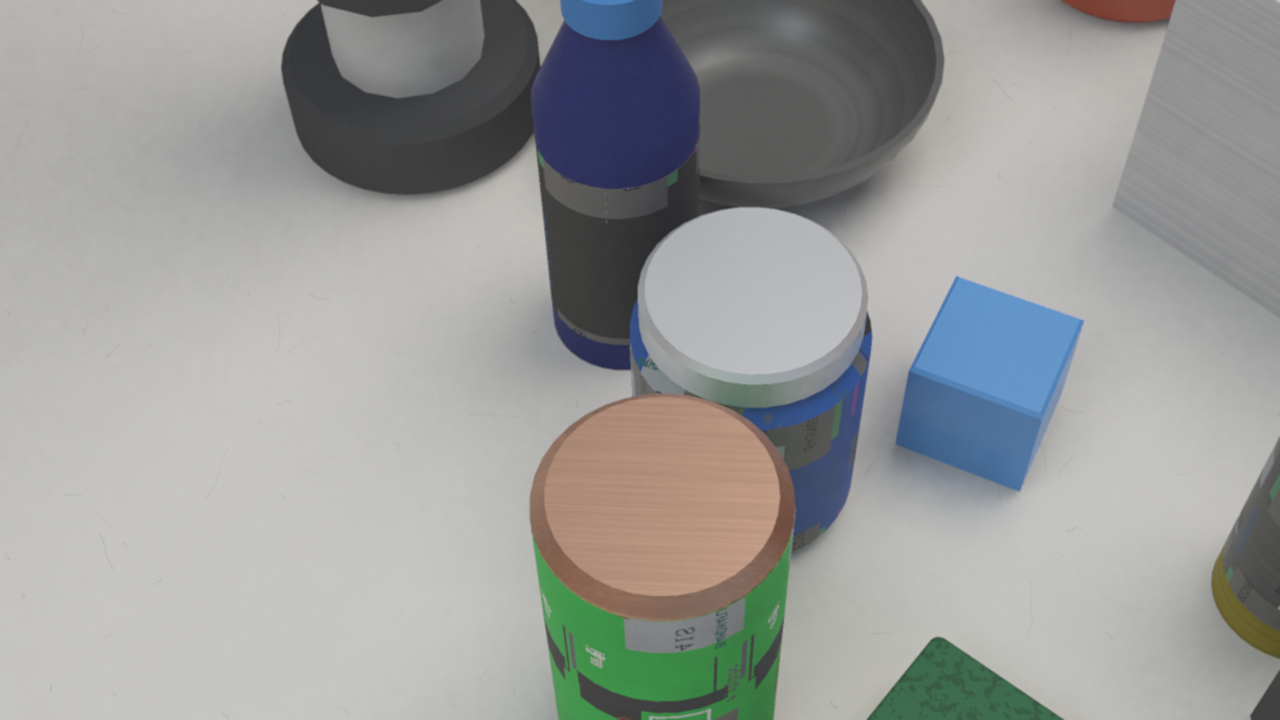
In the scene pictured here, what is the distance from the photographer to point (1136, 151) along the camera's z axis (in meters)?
0.589

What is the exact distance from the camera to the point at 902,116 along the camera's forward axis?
0.619 m

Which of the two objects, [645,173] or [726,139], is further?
[726,139]

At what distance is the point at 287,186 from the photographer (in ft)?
2.072

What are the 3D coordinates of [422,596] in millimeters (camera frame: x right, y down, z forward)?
(-70, 76, 520)

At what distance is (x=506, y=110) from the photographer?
2.010 ft

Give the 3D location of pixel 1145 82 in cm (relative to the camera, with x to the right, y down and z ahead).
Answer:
(20.5, -11.3, 65.7)

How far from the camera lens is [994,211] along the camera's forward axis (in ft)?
2.020

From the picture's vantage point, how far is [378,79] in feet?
1.985

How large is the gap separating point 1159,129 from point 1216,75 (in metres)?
0.037

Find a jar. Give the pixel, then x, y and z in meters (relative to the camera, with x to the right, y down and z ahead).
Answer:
(763, 341), at (0.035, -0.005, 0.455)

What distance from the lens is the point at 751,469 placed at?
40.1 cm

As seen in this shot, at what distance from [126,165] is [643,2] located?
274 millimetres

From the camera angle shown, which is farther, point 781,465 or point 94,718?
point 94,718

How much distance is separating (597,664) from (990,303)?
200 millimetres

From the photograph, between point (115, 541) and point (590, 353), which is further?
point (590, 353)

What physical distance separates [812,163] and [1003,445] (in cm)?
15.6

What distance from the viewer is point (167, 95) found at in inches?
26.16

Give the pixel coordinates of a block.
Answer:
(987, 382)
